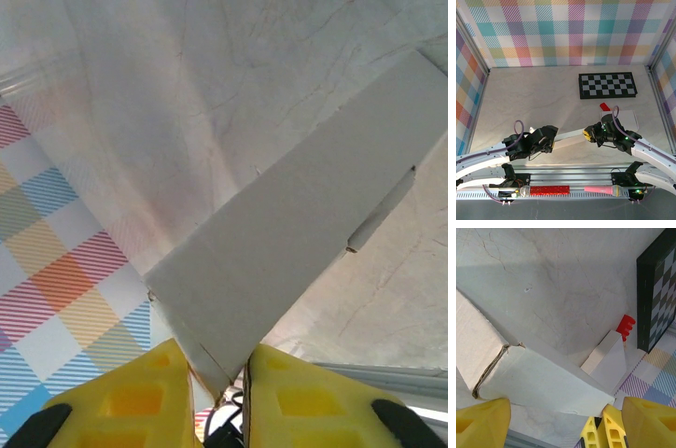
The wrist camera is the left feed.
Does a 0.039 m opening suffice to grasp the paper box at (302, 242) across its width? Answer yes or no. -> Yes.
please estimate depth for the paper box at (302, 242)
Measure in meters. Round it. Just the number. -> 0.09
